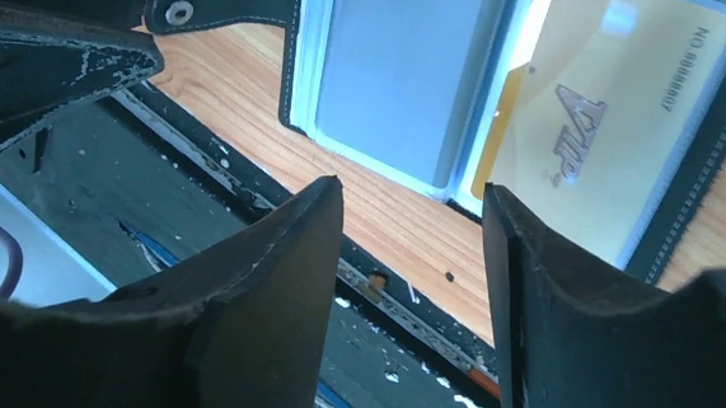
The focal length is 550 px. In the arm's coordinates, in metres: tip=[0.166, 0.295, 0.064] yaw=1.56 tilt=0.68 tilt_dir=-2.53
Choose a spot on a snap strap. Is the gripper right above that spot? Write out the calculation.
Snap strap: at (216, 1)
Going straight down, the gripper lands at: (467, 140)
Offset right in the picture ≈ -0.086 m
Offset up in the picture ≈ 0.045 m
Picture right, in the arm's axes = (cos(yaw), sin(yaw)) = (cos(1.56), sin(1.56)) = (0.011, 1.000)
Picture up, in the arm's axes = (-sin(yaw), cos(yaw)) = (-1.000, 0.011)
Move = offset right × picture right + offset up × picture up = -0.086 × (0.011, 1.000) + 0.045 × (-1.000, 0.011) = (-0.046, -0.086) m
Target = tip + move = (0.166, 0.295) + (-0.046, -0.086) = (0.120, 0.209) m
Length of the move = √((-0.046)² + (-0.086)²) = 0.098 m
Lined up (within 0.02 m)? 0.098 ≥ 0.02, so no
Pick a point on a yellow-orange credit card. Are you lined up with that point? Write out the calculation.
Yellow-orange credit card: at (610, 120)
Going straight down, the gripper lands at: (467, 140)
Offset right in the picture ≈ 0.046 m
Offset up in the picture ≈ 0.013 m
Picture right, in the arm's axes = (cos(yaw), sin(yaw)) = (cos(1.56), sin(1.56)) = (0.011, 1.000)
Picture up, in the arm's axes = (-sin(yaw), cos(yaw)) = (-1.000, 0.011)
Move = offset right × picture right + offset up × picture up = 0.046 × (0.011, 1.000) + 0.013 × (-1.000, 0.011) = (-0.012, 0.046) m
Target = tip + move = (0.166, 0.295) + (-0.012, 0.046) = (0.154, 0.341) m
Length of the move = √((-0.012)² + 0.046²) = 0.048 m
Lined up (within 0.02 m)? 0.048 ≥ 0.02, so no
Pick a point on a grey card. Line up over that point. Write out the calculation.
Grey card: at (404, 51)
Going straight down, the gripper lands at: (467, 140)
Offset right in the picture ≈ -0.022 m
Offset up in the picture ≈ 0.029 m
Picture right, in the arm's axes = (cos(yaw), sin(yaw)) = (cos(1.56), sin(1.56)) = (0.011, 1.000)
Picture up, in the arm's axes = (-sin(yaw), cos(yaw)) = (-1.000, 0.011)
Move = offset right × picture right + offset up × picture up = -0.022 × (0.011, 1.000) + 0.029 × (-1.000, 0.011) = (-0.029, -0.022) m
Target = tip + move = (0.166, 0.295) + (-0.029, -0.022) = (0.137, 0.273) m
Length of the move = √((-0.029)² + (-0.022)²) = 0.036 m
Lined up to begin with (within 0.02 m)? 0.036 ≥ 0.02, so no
